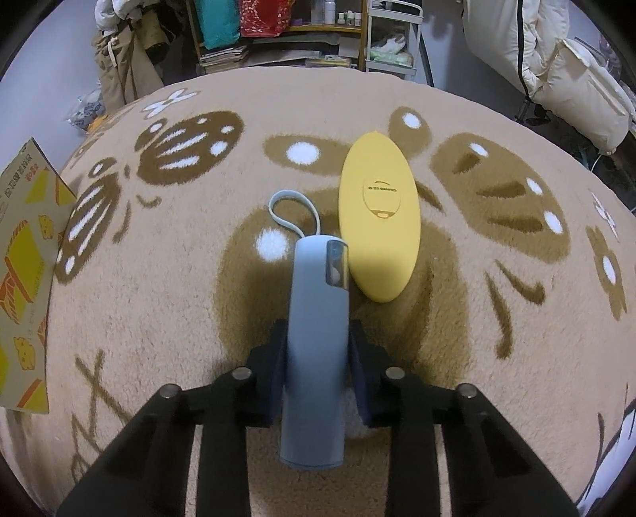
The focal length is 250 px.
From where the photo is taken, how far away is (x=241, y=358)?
4.53 inches

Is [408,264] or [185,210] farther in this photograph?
[185,210]

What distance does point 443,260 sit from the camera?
0.14 metres

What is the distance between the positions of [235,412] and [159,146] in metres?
0.26

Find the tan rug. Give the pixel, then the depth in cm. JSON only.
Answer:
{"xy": [497, 378], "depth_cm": 10.3}

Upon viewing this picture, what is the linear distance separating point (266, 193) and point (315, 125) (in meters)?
0.09

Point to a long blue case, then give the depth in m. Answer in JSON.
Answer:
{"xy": [316, 338], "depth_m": 0.099}

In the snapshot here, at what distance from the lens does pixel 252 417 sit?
64 millimetres

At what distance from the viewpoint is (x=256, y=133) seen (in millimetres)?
194

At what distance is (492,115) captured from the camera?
0.26 meters

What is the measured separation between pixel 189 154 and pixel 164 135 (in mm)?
71

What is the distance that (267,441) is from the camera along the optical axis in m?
0.10

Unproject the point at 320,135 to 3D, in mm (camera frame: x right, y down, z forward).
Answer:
(4, -111, 191)

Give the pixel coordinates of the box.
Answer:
[24,286]

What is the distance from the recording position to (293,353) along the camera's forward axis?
99mm

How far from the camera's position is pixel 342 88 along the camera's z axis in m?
0.24

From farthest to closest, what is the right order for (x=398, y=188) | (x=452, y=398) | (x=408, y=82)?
1. (x=408, y=82)
2. (x=398, y=188)
3. (x=452, y=398)

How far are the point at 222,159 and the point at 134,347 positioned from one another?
15.6 cm

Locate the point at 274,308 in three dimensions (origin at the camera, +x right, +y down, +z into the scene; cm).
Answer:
(-2.2, 2.4, 12.8)

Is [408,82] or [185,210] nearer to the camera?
[185,210]
